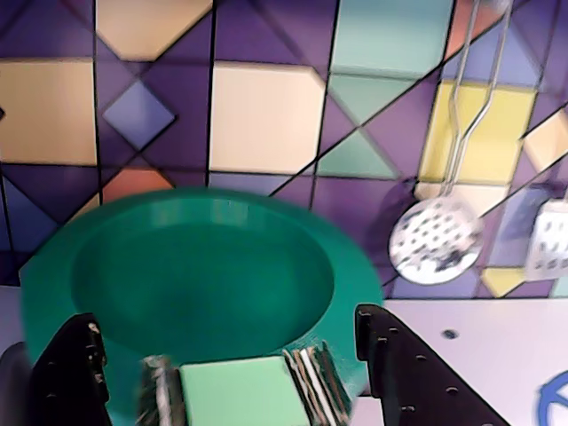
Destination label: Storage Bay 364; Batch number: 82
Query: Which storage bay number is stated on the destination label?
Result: The stated storage bay number is 364.
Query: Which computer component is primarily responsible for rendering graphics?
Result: The graphics processing unit (GPU).
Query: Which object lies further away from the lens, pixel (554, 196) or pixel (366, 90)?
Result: Pixel (554, 196)
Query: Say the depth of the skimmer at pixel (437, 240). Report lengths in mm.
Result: 350 millimetres
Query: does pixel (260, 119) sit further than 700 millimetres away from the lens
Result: No
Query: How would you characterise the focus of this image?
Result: The image is somewhat soft, with noticeable blur on the objects nearest the camera.
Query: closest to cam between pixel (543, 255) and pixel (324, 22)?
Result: Pixel (324, 22)
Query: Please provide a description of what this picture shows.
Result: A gripper with black fingers is positioned over a green oval container, in front of a multicoloured geometric backdrop on which metal kitchen utensils are visible.
